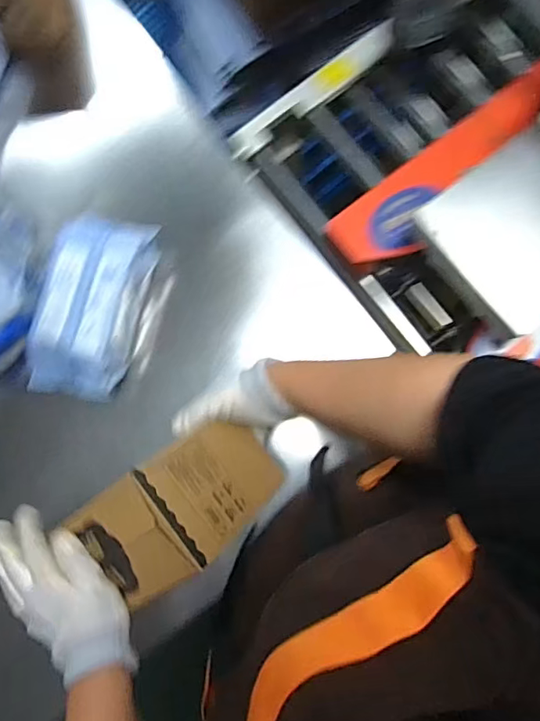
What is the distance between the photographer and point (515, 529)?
0.769 ft

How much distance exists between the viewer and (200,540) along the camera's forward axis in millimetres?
446

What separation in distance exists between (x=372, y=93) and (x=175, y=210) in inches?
12.52

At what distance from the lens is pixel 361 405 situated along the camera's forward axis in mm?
444

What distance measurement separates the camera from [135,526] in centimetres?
44.1

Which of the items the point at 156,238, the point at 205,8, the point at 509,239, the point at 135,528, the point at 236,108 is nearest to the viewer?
the point at 135,528

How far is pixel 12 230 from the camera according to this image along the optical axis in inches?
26.71

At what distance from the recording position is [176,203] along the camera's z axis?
2.363 feet

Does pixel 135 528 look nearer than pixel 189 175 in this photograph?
Yes

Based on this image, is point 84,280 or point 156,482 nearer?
point 156,482

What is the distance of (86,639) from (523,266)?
574 millimetres

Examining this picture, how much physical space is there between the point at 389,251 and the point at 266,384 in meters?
0.231

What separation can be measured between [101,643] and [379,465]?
0.285 metres

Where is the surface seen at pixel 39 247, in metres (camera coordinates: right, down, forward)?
(-0.311, -0.153, 0.717)

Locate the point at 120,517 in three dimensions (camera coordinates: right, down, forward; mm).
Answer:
(-125, 132, 447)

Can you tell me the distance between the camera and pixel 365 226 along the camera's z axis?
2.055 ft

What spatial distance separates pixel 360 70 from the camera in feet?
2.387

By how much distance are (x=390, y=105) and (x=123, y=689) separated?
0.753 metres

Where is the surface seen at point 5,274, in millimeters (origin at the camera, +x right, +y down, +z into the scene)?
(-304, -98, 611)

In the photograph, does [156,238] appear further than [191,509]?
Yes

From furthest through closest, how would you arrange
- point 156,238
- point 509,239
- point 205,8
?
point 205,8
point 156,238
point 509,239

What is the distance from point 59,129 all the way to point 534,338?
2.453ft

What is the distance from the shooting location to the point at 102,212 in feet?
2.348
